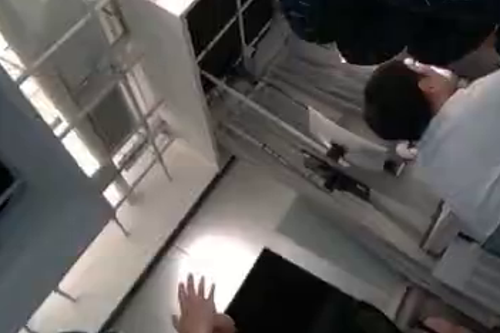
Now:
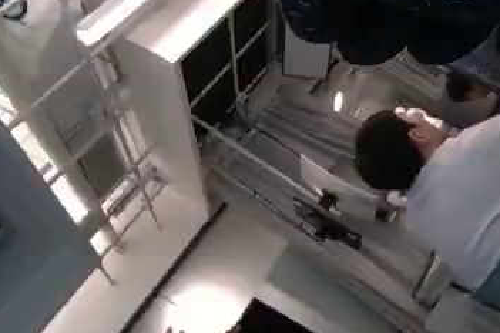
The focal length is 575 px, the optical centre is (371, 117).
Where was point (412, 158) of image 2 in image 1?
[422, 108]
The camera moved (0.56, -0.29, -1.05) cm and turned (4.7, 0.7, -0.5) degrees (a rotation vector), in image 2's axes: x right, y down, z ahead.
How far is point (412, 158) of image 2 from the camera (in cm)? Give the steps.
Match in image 1: (422, 108)
Lens distortion: small
With the camera's turn undone = (422, 108) rotated by (-4.7, -0.7, 0.5) degrees = (415, 156)
Shift in x = 415 - 412 = 3 px, too small to triangulate
Depth ≈ 123.8 cm
